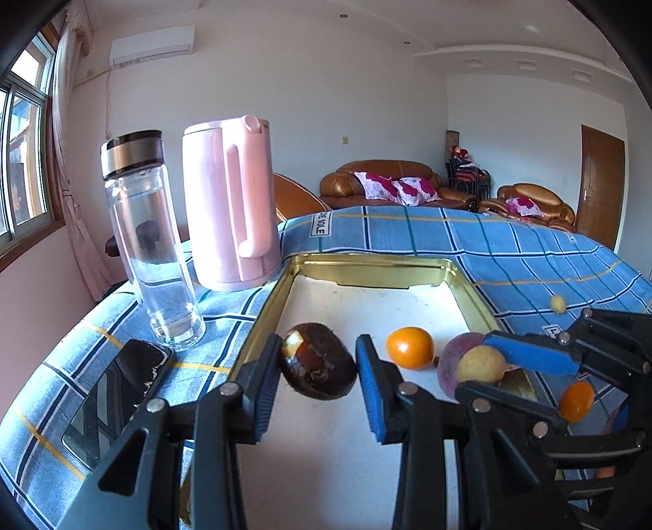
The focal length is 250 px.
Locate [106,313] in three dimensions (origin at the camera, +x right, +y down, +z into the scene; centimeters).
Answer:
(-26.8, 4.4, 22.8)

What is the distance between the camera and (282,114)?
210.7 cm

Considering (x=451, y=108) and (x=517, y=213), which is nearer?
(x=517, y=213)

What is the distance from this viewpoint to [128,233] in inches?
6.55

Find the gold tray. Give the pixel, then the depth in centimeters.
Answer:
(261, 314), 19.4 centimeters

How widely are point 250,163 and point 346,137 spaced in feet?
9.41

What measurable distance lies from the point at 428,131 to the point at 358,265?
418.5 centimetres

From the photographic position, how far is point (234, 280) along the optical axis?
322 mm

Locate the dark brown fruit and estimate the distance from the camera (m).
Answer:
[320,363], 0.099 m

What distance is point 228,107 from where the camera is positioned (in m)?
1.81

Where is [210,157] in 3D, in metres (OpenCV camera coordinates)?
(-0.127, -0.142, 0.249)

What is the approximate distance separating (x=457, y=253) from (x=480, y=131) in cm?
441.5

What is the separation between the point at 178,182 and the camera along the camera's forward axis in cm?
186.3

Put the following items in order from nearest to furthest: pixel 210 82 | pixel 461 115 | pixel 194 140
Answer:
pixel 194 140 < pixel 210 82 < pixel 461 115

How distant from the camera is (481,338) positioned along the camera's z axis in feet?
0.48

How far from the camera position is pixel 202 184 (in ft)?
0.87

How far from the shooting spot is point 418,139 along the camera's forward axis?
3.20 metres

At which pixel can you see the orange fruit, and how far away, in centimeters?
(410, 347), 17.9 centimeters

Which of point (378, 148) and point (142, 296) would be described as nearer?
point (142, 296)

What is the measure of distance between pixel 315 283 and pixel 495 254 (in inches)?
13.17
